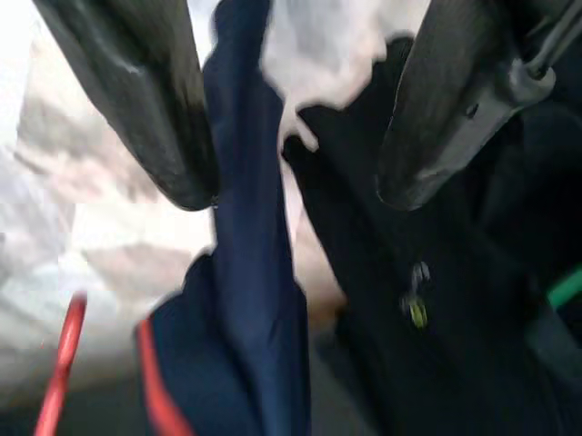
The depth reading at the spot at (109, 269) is 101.8 cm.
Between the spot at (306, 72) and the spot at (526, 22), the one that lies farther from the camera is the spot at (306, 72).
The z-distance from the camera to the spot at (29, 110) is 71.2 cm.
